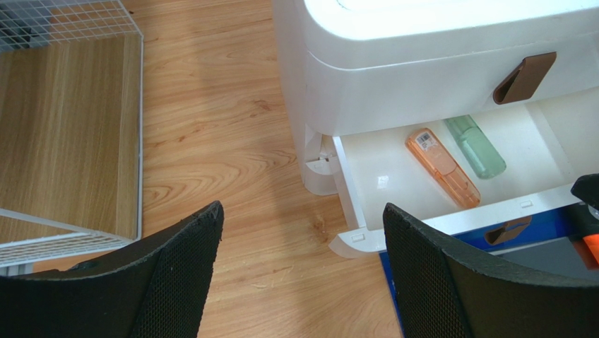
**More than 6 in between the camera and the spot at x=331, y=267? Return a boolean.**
true

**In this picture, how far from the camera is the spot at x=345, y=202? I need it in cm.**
It's about 22.3 cm away.

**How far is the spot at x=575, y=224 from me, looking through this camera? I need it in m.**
Depth: 0.341 m.

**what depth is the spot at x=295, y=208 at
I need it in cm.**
It's roughly 36.2 cm from the lens.

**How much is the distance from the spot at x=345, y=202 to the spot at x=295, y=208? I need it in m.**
Looks like 0.146 m.

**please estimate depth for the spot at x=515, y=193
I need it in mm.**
Roughly 278 mm.

